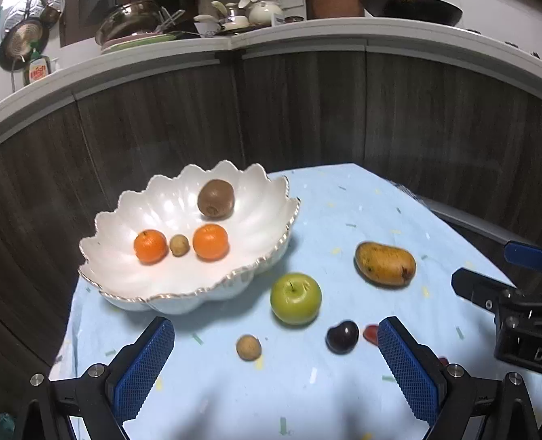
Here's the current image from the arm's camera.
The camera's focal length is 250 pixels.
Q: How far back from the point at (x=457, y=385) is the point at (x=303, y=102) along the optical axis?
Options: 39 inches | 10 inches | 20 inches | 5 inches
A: 20 inches
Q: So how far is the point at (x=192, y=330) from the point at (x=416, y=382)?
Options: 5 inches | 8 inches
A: 8 inches
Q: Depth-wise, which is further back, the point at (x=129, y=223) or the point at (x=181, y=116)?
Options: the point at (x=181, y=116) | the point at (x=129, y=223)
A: the point at (x=181, y=116)
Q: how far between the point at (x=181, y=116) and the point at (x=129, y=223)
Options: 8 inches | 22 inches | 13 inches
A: 13 inches
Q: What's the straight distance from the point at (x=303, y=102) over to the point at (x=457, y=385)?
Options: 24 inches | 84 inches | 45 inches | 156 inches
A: 24 inches
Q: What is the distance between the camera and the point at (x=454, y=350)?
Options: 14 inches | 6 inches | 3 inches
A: 6 inches
